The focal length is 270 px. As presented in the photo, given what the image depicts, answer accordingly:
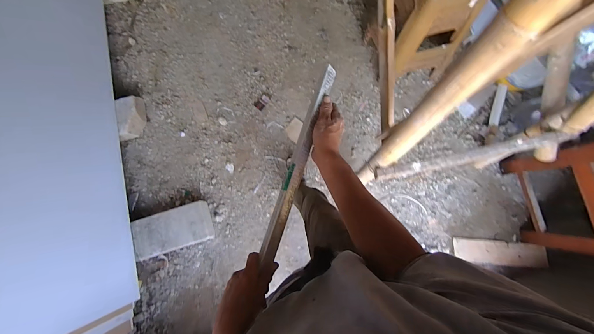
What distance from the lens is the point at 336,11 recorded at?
5.611ft

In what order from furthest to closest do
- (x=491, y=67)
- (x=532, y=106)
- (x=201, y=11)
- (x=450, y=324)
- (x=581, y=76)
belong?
(x=201, y=11)
(x=532, y=106)
(x=581, y=76)
(x=491, y=67)
(x=450, y=324)

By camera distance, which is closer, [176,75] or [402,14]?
[402,14]

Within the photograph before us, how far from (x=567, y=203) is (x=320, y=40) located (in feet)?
5.41

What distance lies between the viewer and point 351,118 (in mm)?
1610

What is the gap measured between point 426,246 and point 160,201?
145.7 cm

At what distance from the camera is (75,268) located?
1123 millimetres

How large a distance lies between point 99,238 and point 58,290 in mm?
226

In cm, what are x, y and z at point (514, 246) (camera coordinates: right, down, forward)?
(114.9, 42.4, 143.8)

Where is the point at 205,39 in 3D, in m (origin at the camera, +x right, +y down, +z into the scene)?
(-0.558, -0.774, 1.652)

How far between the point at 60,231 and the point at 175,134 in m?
0.68

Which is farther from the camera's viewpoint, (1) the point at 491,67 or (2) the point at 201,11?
(2) the point at 201,11

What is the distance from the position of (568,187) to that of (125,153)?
2.40 m

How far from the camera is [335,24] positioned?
1698mm

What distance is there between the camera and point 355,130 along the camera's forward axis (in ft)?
5.28

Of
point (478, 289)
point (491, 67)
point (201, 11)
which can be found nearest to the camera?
point (478, 289)

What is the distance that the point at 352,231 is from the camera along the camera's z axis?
47.0 centimetres

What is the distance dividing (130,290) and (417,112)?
4.638 ft

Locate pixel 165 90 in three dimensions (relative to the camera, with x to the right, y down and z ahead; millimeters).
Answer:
(-770, -449, 1586)

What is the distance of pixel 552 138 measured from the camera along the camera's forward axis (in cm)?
99.6

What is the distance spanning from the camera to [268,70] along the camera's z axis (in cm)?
161.7

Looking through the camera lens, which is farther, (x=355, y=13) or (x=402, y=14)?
(x=355, y=13)

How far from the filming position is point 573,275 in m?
1.05
